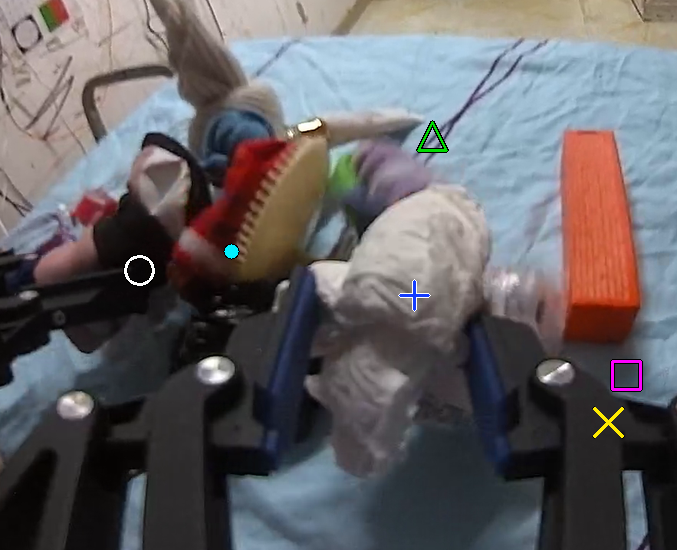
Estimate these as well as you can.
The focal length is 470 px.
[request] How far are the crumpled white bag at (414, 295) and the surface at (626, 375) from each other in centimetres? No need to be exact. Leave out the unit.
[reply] 9
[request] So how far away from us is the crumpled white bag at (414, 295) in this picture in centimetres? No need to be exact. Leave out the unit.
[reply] 10
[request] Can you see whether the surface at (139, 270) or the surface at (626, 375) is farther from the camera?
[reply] surface at (139, 270)
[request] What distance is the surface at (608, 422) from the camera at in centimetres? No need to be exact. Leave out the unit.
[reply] 7
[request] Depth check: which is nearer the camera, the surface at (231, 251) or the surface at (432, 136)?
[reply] surface at (231, 251)
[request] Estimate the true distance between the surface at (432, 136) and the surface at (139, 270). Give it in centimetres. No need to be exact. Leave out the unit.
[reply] 16
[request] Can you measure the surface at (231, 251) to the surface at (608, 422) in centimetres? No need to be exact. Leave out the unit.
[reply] 13
